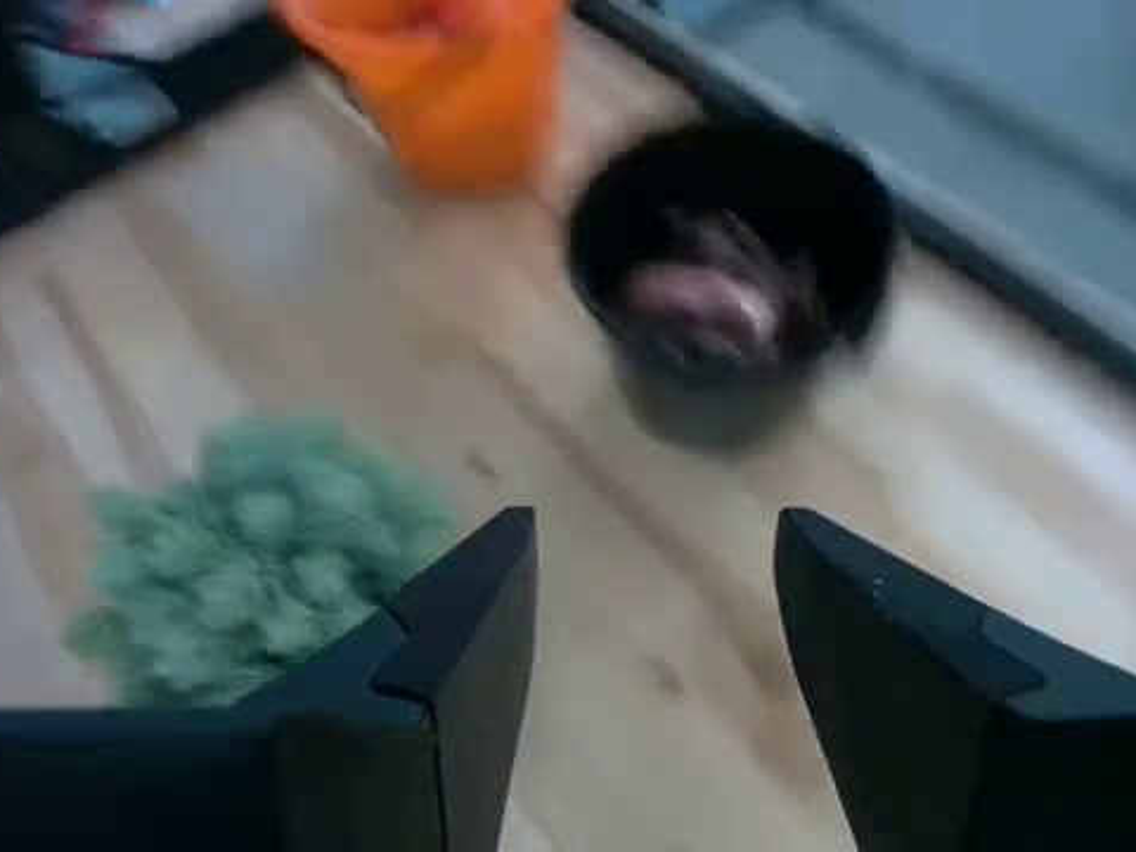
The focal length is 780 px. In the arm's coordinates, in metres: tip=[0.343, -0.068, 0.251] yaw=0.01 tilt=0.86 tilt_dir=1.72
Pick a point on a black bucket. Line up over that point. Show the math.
Black bucket: at (732, 270)
Spot straight below the gripper: (717, 742)
Gap right in the picture ≈ 0.021 m
Gap up in the picture ≈ 0.208 m
Picture right, in the arm's axes = (cos(yaw), sin(yaw)) = (cos(0.01), sin(0.01)) = (1.000, 0.010)
Picture up, in the arm's axes = (-sin(yaw), cos(yaw)) = (-0.010, 1.000)
Move = gap right × picture right + gap up × picture up = 0.021 × (1.000, 0.010) + 0.208 × (-0.010, 1.000) = (0.019, 0.208) m
Goal = tip + move = (0.343, -0.068) + (0.019, 0.208) = (0.362, 0.140) m
Distance to move = √(0.019² + 0.208²) = 0.209 m
Lined up already (within 0.02 m)? 0.209 ≥ 0.02, so no
